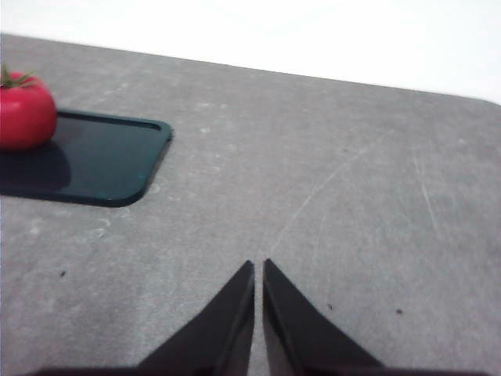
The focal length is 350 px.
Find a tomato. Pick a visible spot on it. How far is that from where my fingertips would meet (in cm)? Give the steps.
Where the fingertips would meet: at (259, 271), depth ~ 12.3 cm
Tomato: at (28, 117), depth ~ 33.4 cm
Forward = object depth - fingertip depth = 33.4 - 12.3 = 21.1 cm
Right of the fingertips ~ -21.6 cm
Down from the fingertips ~ -9.5 cm
Total distance = sqrt(forward**2 + right**2 + down**2) = sqrt(21.1**2 + (-21.6)**2 + (-9.5)**2) = 31.7 cm
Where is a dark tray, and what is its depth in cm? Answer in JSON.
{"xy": [99, 158], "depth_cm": 37.2}
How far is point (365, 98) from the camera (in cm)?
64.2
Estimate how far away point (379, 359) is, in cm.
23.5
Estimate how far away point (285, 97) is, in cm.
59.5
